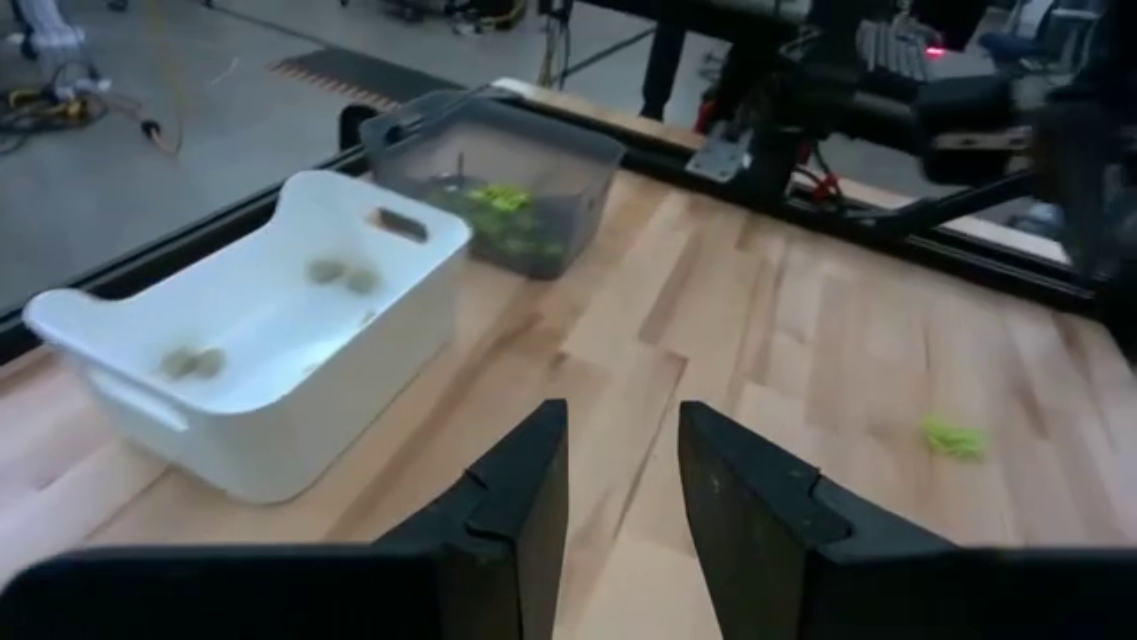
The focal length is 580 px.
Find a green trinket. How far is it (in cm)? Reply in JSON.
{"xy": [951, 438], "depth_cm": 39.9}
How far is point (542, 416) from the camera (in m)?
0.097
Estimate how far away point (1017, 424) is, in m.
0.427
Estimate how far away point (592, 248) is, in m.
0.528
